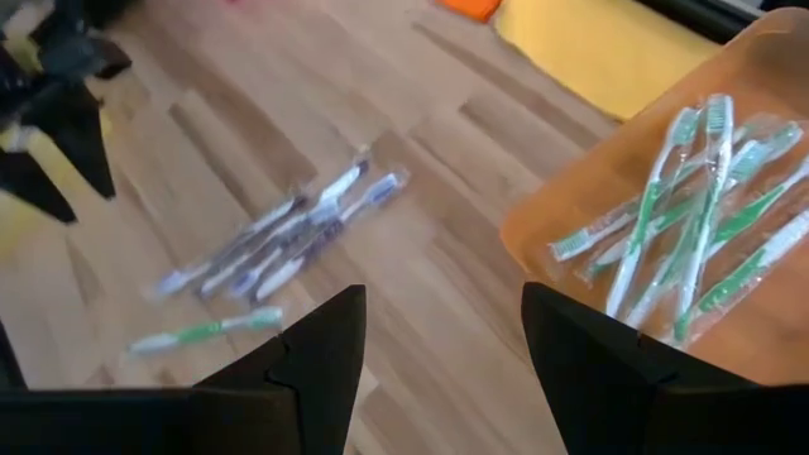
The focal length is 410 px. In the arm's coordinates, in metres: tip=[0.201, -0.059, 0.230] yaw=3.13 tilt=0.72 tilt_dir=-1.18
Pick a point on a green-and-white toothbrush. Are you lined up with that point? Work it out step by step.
Green-and-white toothbrush: pixel (721, 297)
Spot straight below the gripper: (522, 333)
Error right in the picture ≈ 0.142 m
Error up in the picture ≈ 0.024 m
Picture right, in the arm's axes = (cos(yaw), sin(yaw)) = (cos(3.13), sin(3.13)) = (-1.000, 0.012)
Picture up, in the arm's axes = (-sin(yaw), cos(yaw)) = (-0.012, -1.000)
Move = error right × picture right + error up × picture up = 0.142 × (-1.000, 0.012) + 0.024 × (-0.012, -1.000) = (-0.142, -0.022) m
Target = tip + move = (0.201, -0.059) + (-0.142, -0.022) = (0.059, -0.081) m
Distance to move = √((-0.142)² + (-0.022)²) = 0.144 m
Lined up (within 0.02 m)? 0.144 ≥ 0.02, so no
